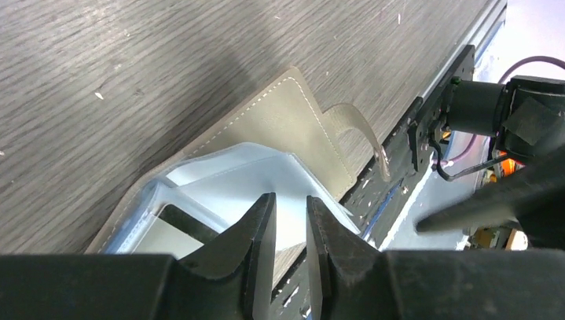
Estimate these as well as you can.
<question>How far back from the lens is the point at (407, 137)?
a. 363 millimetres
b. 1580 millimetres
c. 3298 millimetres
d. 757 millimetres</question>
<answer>a.</answer>
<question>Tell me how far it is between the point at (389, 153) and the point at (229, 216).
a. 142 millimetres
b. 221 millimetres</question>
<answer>b.</answer>
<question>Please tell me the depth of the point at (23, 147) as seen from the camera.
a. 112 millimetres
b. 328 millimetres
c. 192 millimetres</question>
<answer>a.</answer>
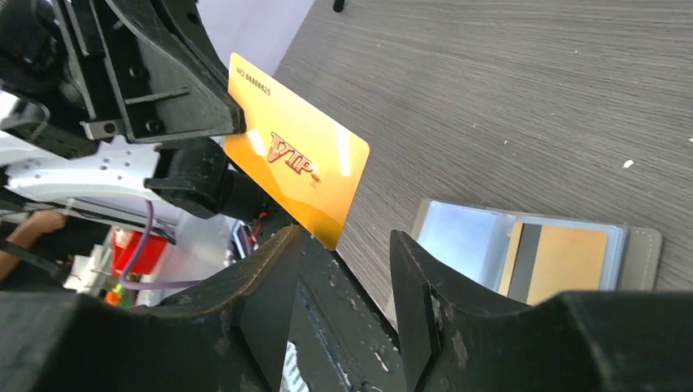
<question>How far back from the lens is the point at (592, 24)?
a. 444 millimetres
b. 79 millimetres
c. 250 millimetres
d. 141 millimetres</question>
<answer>c.</answer>
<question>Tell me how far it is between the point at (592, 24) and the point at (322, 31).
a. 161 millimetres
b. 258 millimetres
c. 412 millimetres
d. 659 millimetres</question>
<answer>c.</answer>
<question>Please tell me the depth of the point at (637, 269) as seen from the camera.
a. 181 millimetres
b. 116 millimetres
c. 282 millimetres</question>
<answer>a.</answer>
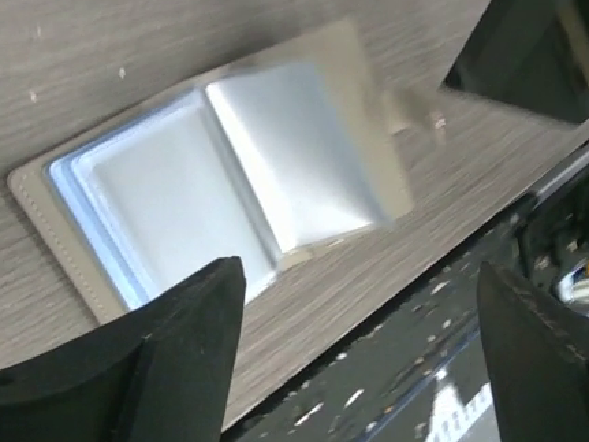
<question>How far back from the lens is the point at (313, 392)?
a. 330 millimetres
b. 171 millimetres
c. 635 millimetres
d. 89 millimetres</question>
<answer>a.</answer>
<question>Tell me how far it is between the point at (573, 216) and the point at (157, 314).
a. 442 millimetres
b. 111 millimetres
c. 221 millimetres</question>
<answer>a.</answer>
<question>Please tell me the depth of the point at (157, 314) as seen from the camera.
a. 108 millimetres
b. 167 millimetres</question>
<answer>a.</answer>
